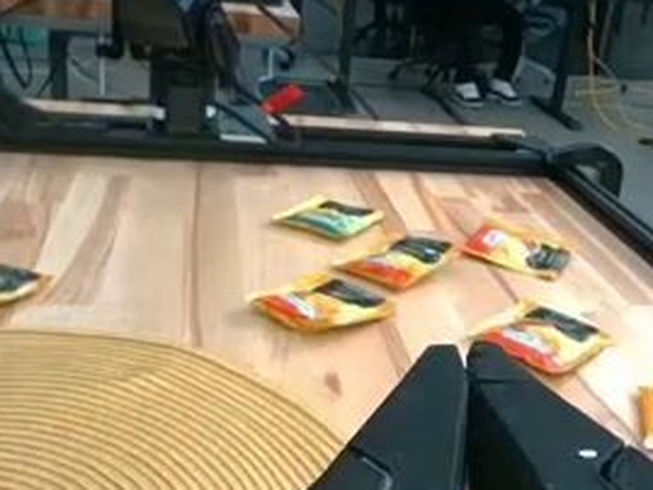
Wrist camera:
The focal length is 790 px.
So how far away from us is point (307, 374) in this picture?
About 42.1 cm.
Estimate the camera's range to point (302, 352).
About 44.3 cm.
From the camera's point of view, which is nearer: point (142, 462) or point (571, 483)?
Point (571, 483).
Does point (576, 428) or point (241, 173) sit farther from the camera?
Point (241, 173).
